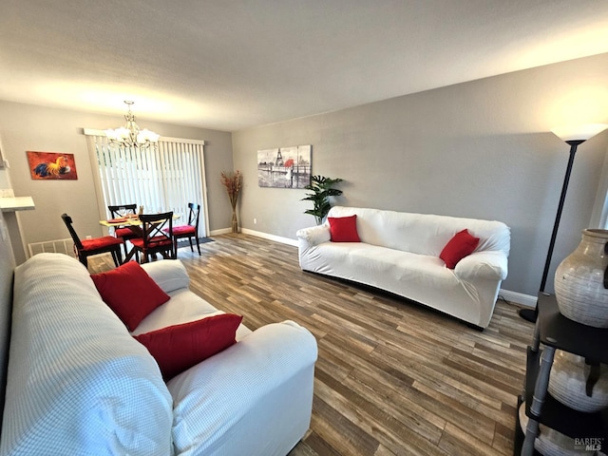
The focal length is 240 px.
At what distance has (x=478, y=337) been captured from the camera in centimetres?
218

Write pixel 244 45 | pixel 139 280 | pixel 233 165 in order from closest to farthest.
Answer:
pixel 139 280, pixel 244 45, pixel 233 165

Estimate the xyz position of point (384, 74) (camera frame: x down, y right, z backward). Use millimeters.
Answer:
(-1625, 850, -2580)

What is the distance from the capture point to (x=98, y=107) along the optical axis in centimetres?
380

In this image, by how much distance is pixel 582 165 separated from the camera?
231cm

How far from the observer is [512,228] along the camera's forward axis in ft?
8.89

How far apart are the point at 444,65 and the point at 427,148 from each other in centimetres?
99

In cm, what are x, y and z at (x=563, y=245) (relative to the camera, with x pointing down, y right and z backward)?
(18, 265, -248)

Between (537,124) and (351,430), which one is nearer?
(351,430)

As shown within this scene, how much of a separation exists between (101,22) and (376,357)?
320 cm

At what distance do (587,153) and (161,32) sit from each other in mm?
3838

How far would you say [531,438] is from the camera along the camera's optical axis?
41.8 inches

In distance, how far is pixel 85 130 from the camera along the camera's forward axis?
13.1ft

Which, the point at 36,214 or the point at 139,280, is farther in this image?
the point at 36,214

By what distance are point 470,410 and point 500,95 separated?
2999 mm

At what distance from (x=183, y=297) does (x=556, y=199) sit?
11.8 feet

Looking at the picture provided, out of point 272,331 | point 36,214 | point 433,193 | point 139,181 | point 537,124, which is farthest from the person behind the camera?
point 139,181

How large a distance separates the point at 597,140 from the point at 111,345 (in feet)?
12.3

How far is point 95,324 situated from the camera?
2.51 ft

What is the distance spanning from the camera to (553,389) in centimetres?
109

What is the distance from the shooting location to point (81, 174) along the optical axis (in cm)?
407

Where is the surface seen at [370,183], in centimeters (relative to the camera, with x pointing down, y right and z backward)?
(-68, 102, -376)

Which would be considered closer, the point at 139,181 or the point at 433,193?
the point at 433,193
